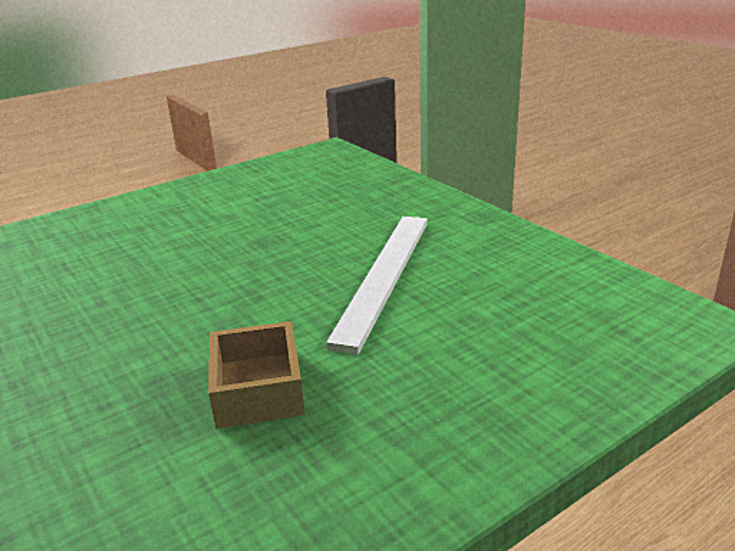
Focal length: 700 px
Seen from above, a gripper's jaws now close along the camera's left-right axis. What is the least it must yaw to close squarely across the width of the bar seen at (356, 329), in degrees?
19

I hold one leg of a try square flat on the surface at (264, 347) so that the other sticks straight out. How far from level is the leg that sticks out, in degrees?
0

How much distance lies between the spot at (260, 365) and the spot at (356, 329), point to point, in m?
0.081

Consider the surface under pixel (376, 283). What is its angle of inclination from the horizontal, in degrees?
0

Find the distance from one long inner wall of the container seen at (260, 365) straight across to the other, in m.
0.049

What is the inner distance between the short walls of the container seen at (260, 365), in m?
0.060

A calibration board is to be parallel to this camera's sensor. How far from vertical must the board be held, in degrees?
30

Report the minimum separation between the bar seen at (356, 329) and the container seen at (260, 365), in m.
0.024

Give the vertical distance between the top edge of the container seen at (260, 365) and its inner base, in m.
0.025

